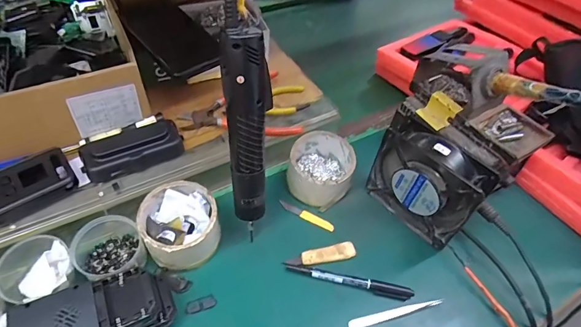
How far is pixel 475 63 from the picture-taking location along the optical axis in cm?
42.5

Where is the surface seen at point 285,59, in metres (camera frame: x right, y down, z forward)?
(-0.007, -0.153, 0.562)

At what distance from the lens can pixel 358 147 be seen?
0.546 metres

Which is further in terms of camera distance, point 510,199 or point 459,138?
point 510,199

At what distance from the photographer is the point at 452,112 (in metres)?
0.454

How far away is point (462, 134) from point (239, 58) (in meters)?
0.287

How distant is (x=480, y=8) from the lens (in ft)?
2.382

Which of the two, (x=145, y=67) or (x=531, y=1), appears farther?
(x=531, y=1)

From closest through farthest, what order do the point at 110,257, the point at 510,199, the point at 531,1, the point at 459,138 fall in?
the point at 110,257, the point at 459,138, the point at 510,199, the point at 531,1

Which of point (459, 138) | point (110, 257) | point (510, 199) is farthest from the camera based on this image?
point (510, 199)

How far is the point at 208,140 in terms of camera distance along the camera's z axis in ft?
1.520

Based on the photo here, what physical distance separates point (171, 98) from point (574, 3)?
25.27 inches

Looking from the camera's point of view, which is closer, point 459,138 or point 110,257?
point 110,257

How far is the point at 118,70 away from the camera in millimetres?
413

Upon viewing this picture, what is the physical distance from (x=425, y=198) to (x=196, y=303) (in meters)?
0.273

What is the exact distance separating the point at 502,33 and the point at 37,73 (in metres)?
0.743

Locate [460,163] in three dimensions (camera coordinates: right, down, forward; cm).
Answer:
(17.7, 0.0, 39.7)

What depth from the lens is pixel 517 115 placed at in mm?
459

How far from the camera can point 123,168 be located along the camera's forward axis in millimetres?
418

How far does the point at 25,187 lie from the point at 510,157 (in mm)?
509

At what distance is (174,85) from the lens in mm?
520

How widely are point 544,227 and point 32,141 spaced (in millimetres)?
641

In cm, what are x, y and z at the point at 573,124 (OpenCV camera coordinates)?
(37.3, -5.1, 50.2)
